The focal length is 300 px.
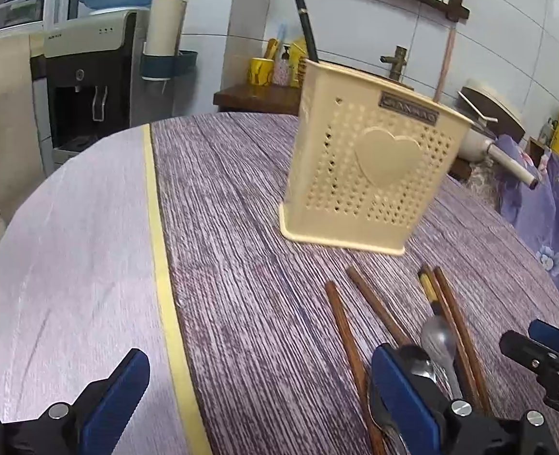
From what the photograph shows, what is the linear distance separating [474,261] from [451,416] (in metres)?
0.327

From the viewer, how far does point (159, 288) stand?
0.638 feet

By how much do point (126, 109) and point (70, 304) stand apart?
666mm

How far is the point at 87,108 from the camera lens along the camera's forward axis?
0.660 meters

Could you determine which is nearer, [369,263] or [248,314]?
[248,314]

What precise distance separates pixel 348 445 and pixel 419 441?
0.090 meters

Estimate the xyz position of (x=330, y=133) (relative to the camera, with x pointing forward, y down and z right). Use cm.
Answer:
(21.0, -7.0, 3.8)

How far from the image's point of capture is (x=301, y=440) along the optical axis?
5.07 inches

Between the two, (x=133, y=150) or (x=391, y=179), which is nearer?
(x=391, y=179)

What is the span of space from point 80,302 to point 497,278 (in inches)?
17.36

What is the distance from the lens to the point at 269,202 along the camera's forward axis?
1.040ft

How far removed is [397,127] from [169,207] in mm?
218

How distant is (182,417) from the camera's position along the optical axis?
0.126 meters

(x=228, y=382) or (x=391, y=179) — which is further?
(x=391, y=179)

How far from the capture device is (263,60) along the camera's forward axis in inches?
38.18

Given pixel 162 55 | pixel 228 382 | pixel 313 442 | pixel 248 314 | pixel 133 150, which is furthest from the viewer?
pixel 162 55

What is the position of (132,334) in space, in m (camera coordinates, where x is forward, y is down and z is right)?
(0.160, 0.065, -0.092)

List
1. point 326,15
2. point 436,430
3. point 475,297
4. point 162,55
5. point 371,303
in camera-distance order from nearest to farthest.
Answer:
point 436,430
point 371,303
point 475,297
point 162,55
point 326,15

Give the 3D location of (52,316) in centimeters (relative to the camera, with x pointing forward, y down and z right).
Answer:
(15.1, 5.6, -15.5)

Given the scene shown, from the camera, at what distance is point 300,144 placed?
0.784ft

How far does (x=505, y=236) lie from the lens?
41.5cm

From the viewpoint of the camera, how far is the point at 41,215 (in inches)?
9.06

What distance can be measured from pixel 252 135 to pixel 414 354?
1.376 ft
